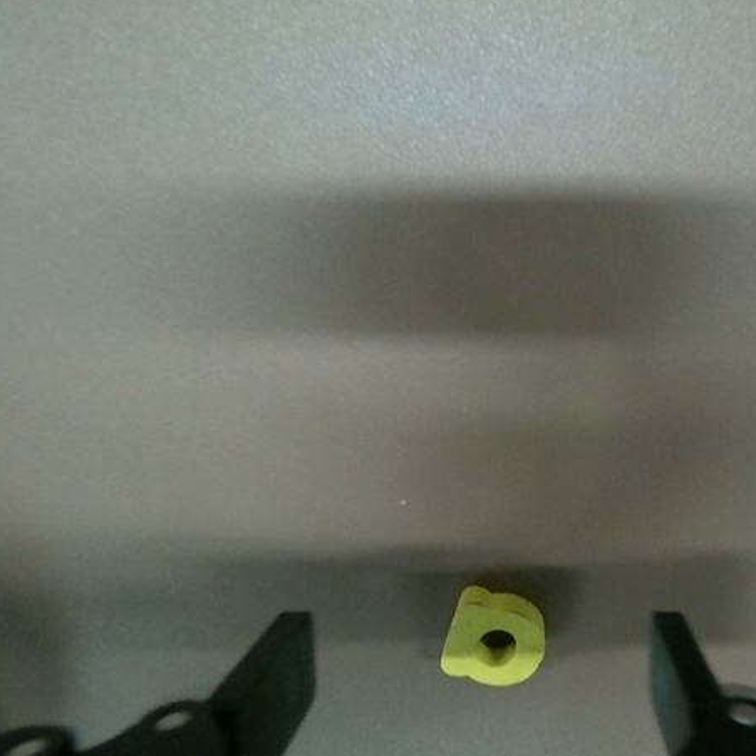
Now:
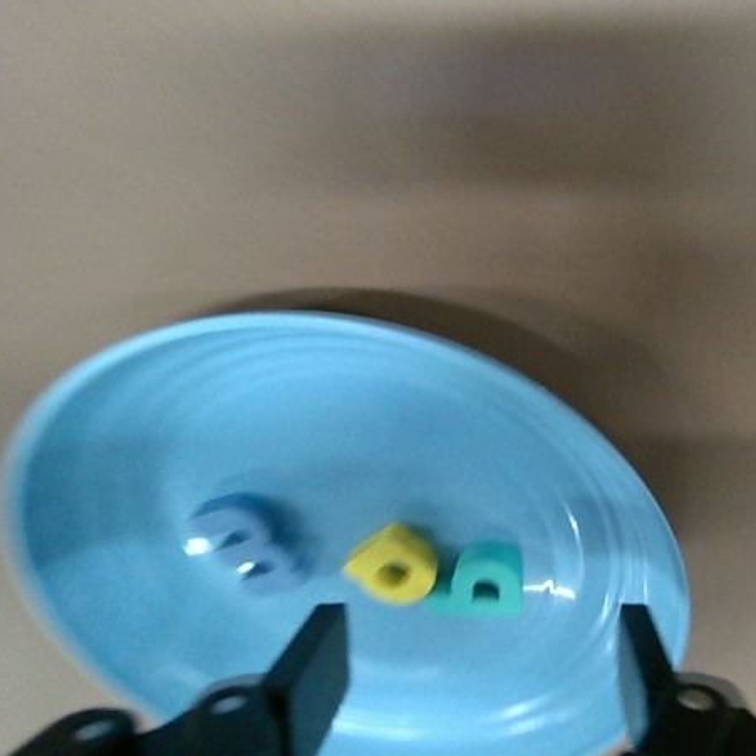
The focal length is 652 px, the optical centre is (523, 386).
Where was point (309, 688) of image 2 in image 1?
on the gripper
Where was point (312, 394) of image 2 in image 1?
out of view
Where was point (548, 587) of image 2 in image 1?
out of view
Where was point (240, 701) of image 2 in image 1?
on the gripper
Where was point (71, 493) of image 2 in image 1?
out of view
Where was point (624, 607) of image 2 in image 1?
on the gripper
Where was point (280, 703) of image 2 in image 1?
on the gripper
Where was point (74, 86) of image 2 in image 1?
out of view
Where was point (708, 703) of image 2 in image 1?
on the gripper
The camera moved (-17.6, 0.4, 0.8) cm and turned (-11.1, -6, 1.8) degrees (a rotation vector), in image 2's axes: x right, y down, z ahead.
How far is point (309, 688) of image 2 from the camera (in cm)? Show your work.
Same point in image 1: it moves with the camera, so can't triangulate
Depth by eye ≈ 12.9 cm
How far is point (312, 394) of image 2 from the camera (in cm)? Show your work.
Same point in image 1: out of view, so can't triangulate
Depth by eye ≈ 17.4 cm
